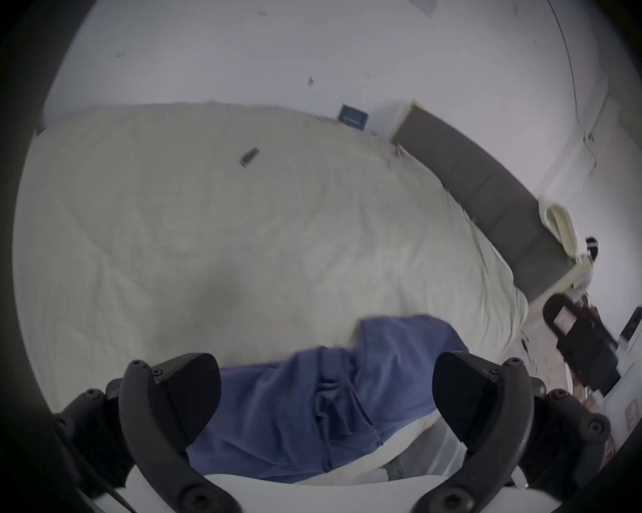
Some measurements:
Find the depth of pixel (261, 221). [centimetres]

32.5

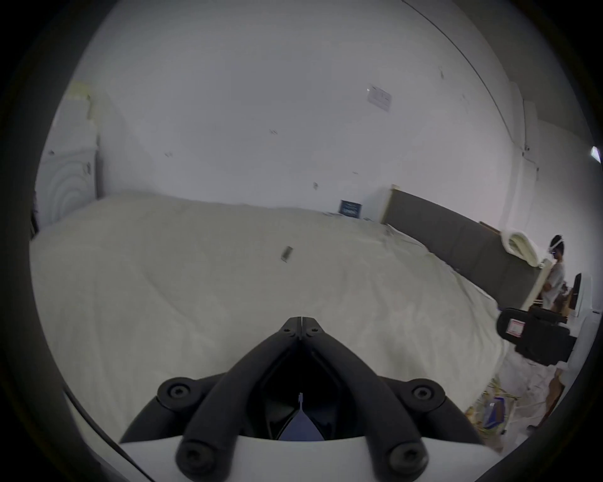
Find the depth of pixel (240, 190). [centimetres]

103.9

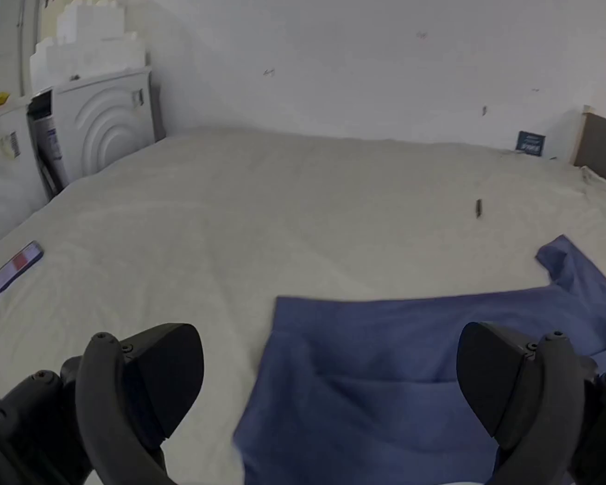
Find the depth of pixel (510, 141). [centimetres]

90.9

